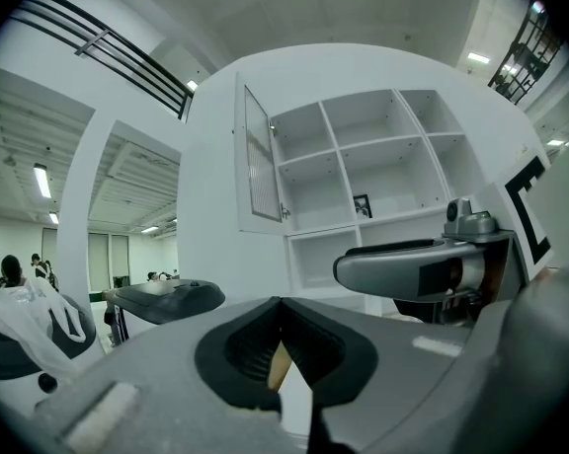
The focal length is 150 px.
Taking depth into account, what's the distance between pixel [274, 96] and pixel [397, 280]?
142.1 centimeters
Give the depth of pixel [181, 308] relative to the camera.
47.4 centimeters
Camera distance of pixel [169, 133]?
114.0 centimeters
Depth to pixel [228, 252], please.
98.3 centimeters
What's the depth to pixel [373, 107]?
61.7 centimeters
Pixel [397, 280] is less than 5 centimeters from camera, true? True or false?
false
